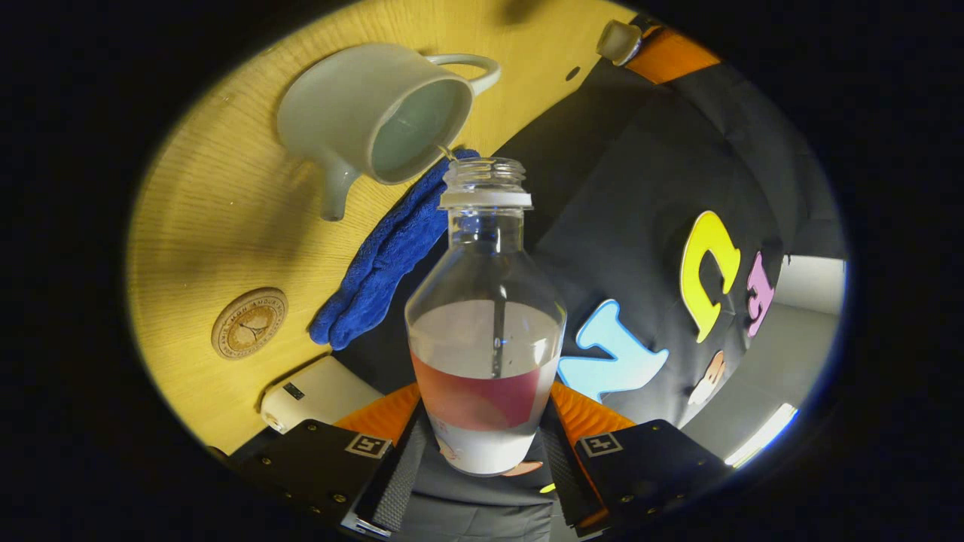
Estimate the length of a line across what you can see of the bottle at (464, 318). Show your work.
Physical size: about 6.0 cm
Edge pixels: (406, 327), (562, 305)
Apparent size = sqrt((562 - 406)^2 + (327 - 305)^2) = 158 px
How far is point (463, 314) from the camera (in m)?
0.078
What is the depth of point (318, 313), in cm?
26.2
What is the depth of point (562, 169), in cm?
39.7
